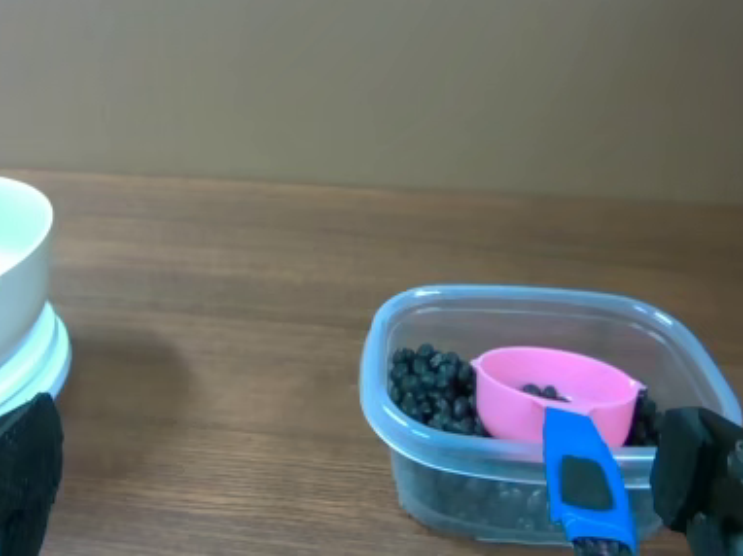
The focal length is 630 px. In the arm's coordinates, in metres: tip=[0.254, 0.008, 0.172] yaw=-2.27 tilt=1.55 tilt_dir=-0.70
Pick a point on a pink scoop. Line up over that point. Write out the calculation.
Pink scoop: at (537, 362)
Going straight down, the gripper lands: below the image
Error right in the image ≈ 0.091 m
Error up in the image ≈ 0.194 m
Image right, in the arm's axes = (cos(yaw), sin(yaw)) = (cos(-2.27), sin(-2.27)) = (-0.644, -0.765)
Image up, in the arm's axes = (-sin(yaw), cos(yaw)) = (0.765, -0.644)
Move = error right × image right + error up × image up = 0.091 × (-0.644, -0.765) + 0.194 × (0.765, -0.644) = (0.090, -0.195) m
New position = tip + move = (0.254, 0.008) + (0.090, -0.195) = (0.344, -0.187) m
Distance to move = √(0.090² + (-0.195)²) = 0.215 m
Lined up before moving (within 0.02 m)? 0.215 ≥ 0.02, so no
